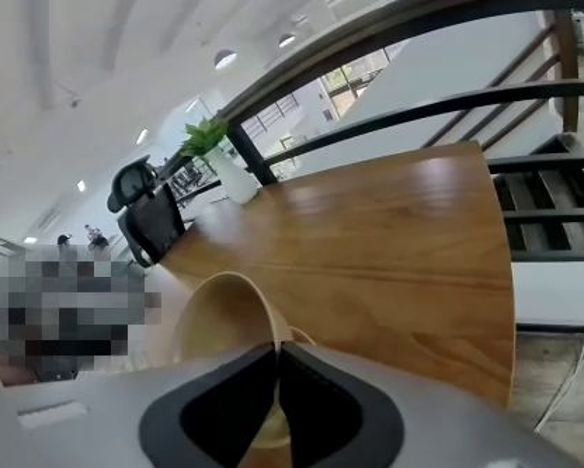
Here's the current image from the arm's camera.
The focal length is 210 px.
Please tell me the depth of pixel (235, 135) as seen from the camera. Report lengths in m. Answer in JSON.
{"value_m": 0.72}
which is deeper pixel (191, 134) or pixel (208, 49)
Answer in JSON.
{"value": "pixel (208, 49)"}
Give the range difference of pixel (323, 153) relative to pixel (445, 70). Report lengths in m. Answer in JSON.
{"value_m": 1.14}
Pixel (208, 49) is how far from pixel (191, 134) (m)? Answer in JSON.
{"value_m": 6.17}
